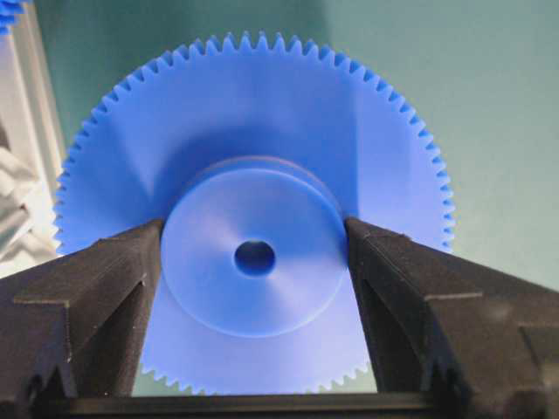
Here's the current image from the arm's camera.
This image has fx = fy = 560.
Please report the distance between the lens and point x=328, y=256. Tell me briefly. The range from the camera to point x=328, y=256 is 6 inches.
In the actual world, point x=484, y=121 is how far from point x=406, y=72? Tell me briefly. The estimated distance from point x=406, y=72 to point x=484, y=121 is 2 inches.
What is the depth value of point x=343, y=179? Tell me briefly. Point x=343, y=179 is at a depth of 6 inches.
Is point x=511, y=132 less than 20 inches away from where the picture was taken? yes
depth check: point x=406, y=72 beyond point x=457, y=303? yes
